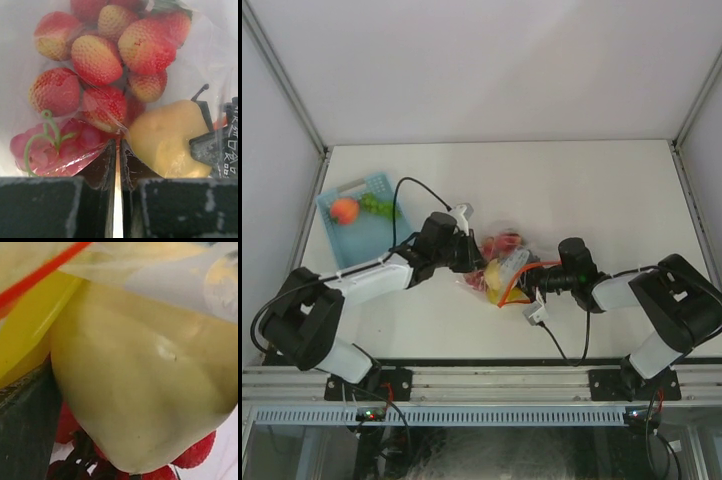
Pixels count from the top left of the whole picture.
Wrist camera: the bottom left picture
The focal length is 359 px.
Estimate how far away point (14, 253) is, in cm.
11.7
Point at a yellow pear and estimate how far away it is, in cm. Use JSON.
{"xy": [136, 362], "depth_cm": 11.4}
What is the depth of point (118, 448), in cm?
13.1
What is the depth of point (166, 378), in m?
0.115
